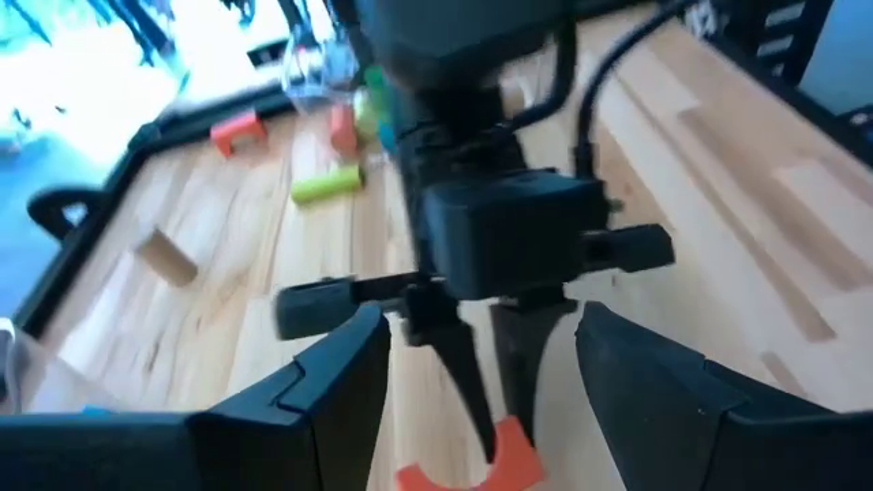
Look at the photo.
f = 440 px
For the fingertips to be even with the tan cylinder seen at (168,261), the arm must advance 28.6 cm.
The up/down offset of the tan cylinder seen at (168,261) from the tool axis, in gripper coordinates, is 9.5 cm down.
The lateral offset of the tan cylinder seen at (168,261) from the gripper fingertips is 26.7 cm to the left.
